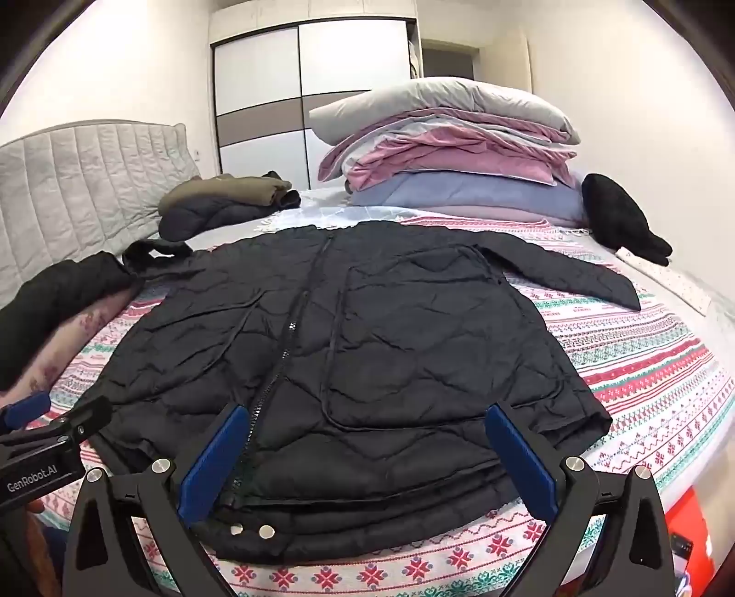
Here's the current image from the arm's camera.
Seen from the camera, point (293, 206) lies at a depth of 1042 mm.
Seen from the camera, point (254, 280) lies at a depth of 386 mm.
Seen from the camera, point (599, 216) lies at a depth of 607 mm.
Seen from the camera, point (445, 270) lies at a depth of 339 mm.
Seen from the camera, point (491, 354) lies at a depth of 220 mm.
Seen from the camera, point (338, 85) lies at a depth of 1739 mm.
